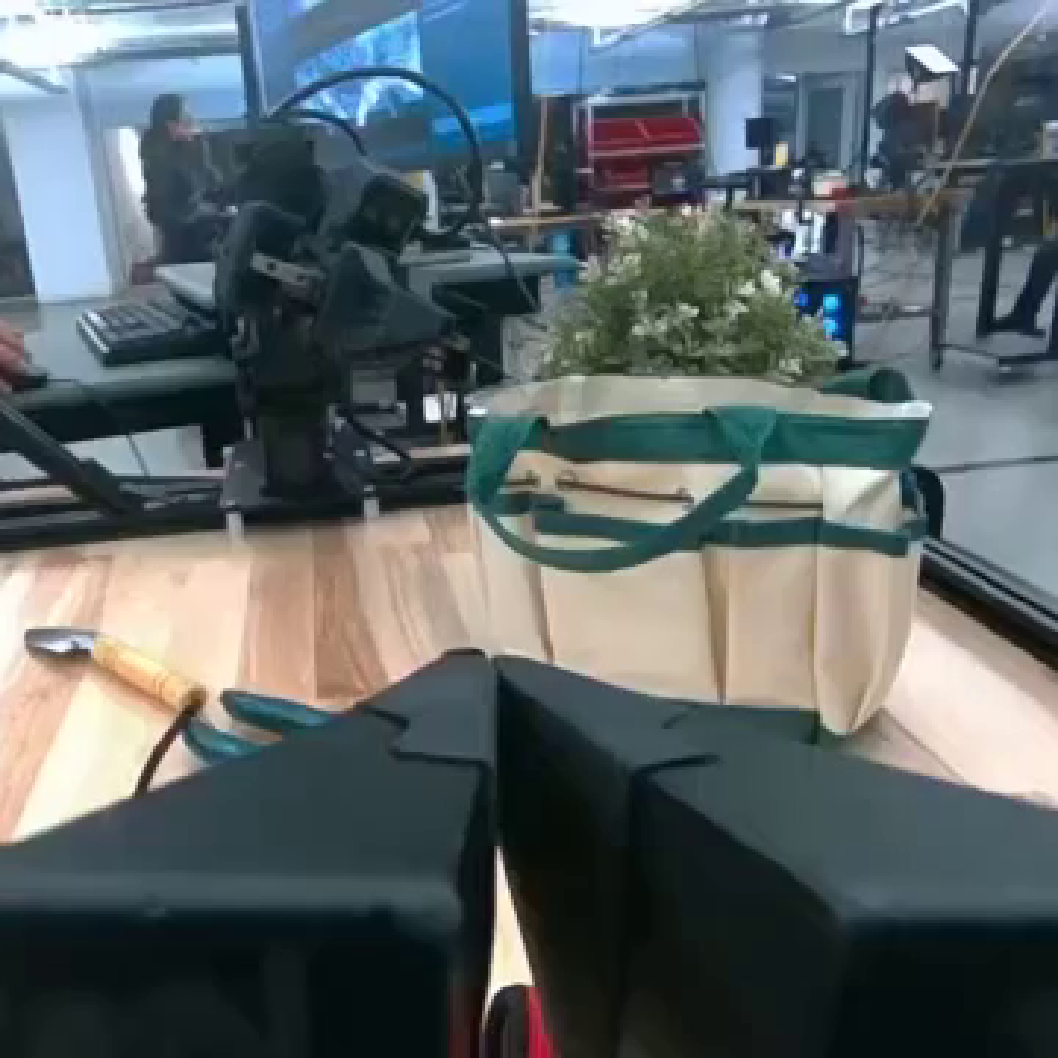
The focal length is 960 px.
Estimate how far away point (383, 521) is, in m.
0.741
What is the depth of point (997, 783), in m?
0.371
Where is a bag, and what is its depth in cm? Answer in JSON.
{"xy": [697, 504], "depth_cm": 39.1}
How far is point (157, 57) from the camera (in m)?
3.838
